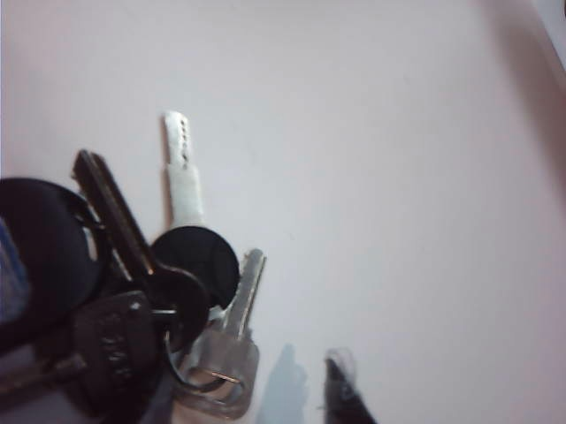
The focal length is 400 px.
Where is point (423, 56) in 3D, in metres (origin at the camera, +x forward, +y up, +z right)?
(0.222, 0.085, 0.074)

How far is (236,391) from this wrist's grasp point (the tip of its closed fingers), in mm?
15

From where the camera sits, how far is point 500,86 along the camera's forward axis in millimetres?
266

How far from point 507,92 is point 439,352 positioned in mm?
195

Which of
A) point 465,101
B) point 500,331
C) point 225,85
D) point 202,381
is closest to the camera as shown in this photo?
point 202,381

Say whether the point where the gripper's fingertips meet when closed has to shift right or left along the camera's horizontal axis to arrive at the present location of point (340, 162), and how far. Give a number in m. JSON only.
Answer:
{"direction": "right", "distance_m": 0.030}

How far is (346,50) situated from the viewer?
184 millimetres

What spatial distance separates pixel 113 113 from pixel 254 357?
0.080 m

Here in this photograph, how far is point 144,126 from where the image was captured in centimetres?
11.9

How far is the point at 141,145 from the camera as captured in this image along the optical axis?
0.116m

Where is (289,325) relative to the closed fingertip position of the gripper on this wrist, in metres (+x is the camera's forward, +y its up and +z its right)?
(0.030, 0.001, 0.009)

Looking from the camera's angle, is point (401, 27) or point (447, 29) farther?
point (447, 29)

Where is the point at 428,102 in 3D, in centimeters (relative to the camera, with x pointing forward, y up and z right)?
(21.0, 5.6, 7.3)

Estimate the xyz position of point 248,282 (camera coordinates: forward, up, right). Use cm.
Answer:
(12.1, -2.2, -1.2)

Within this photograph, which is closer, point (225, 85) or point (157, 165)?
point (157, 165)

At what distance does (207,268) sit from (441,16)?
22.8 cm

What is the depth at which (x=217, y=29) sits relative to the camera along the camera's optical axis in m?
0.145

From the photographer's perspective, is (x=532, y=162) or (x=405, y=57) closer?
(x=405, y=57)

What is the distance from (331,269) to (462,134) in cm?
12.8

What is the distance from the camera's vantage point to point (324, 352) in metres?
0.130

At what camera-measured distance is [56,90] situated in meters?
0.107

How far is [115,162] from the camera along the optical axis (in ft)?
0.363

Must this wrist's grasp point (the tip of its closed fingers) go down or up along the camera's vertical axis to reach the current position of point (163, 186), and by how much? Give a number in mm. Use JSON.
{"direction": "up", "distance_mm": 44}

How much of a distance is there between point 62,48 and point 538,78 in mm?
328

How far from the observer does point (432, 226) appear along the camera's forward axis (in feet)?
0.596

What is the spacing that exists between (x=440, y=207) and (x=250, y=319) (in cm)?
11.4

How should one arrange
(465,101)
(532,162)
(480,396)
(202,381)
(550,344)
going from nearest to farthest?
(202,381) → (480,396) → (550,344) → (465,101) → (532,162)
